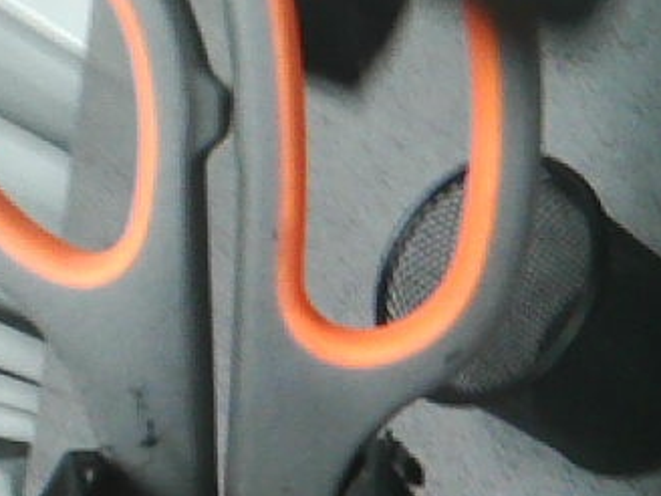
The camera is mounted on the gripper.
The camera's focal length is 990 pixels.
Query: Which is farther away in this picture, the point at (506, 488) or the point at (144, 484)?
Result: The point at (506, 488).
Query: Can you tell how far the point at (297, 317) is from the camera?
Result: ~10.1 cm.
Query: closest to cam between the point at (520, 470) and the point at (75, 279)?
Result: The point at (75, 279).
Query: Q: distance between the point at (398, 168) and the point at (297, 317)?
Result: ~44.6 cm.
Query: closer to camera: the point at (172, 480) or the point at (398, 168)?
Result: The point at (172, 480).
